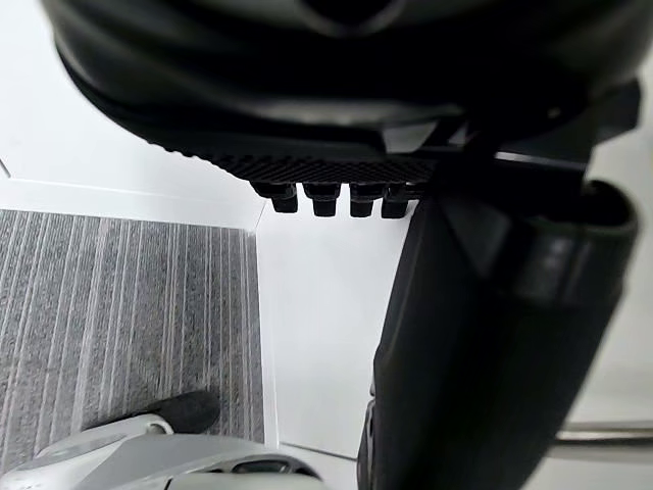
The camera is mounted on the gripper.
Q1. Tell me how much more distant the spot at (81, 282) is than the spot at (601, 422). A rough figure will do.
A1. 0.42 m

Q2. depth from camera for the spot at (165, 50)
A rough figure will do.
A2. 0.04 m

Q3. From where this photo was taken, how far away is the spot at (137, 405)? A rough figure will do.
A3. 0.49 m

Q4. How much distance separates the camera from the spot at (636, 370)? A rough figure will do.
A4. 0.10 m

